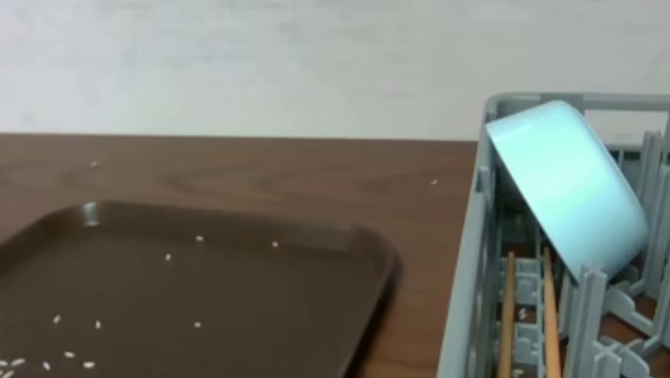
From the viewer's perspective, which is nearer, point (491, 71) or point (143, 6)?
point (491, 71)

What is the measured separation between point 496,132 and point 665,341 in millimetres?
150

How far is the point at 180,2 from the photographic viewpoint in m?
0.627

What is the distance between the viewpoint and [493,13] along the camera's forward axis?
55.7 centimetres

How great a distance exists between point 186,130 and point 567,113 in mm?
470

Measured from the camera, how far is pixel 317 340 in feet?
1.201

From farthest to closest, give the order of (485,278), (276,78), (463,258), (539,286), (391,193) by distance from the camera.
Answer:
(276,78) > (391,193) > (539,286) > (485,278) > (463,258)

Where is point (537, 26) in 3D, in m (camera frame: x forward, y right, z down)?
(0.551, 0.191, -0.152)

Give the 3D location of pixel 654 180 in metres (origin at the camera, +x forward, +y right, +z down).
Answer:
(0.382, 0.214, -0.006)

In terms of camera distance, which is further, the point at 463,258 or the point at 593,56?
the point at 593,56

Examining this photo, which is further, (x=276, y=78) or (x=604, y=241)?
(x=276, y=78)

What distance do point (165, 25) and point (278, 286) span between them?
34.9 cm

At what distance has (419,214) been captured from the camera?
1.621 feet

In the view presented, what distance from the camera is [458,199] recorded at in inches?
20.10

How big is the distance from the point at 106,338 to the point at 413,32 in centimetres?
38.1

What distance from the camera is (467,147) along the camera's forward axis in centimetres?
60.4

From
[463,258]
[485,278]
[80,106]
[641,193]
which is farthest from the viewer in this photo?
[80,106]

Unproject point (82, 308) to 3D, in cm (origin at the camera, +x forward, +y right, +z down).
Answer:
(41.7, -16.6, 8.0)

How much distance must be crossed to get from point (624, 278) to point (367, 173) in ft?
0.862

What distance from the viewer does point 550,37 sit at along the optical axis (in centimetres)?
55.2

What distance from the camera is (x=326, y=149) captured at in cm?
62.8

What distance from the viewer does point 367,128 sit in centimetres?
63.8

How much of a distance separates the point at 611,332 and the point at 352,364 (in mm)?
154
